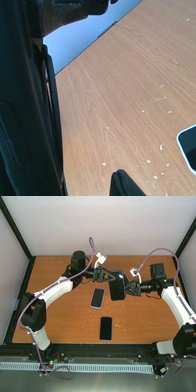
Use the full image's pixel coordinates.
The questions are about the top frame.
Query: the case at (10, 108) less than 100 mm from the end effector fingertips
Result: yep
